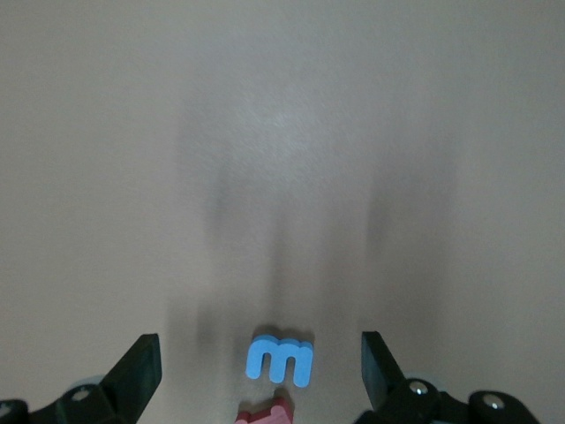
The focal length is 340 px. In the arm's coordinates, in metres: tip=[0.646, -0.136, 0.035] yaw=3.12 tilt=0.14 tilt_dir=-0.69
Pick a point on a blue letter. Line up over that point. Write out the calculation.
Blue letter: pixel (281, 349)
Spot straight below the gripper: (272, 313)
Error right in the image ≈ 0.005 m
Error up in the image ≈ -0.019 m
Image right, in the arm's axes = (cos(yaw), sin(yaw)) = (cos(3.12), sin(3.12)) = (-1.000, 0.022)
Image up, in the arm's axes = (-sin(yaw), cos(yaw)) = (-0.022, -1.000)
Move = error right × image right + error up × image up = 0.005 × (-1.000, 0.022) + (-0.019) × (-0.022, -1.000) = (-0.005, 0.019) m
Target = tip + move = (0.646, -0.136) + (-0.005, 0.019) = (0.641, -0.117) m
Length of the move = √((-0.005)² + 0.019²) = 0.01965 m
Lined up already (within 0.02 m)? 0.01965 < 0.02, so yes
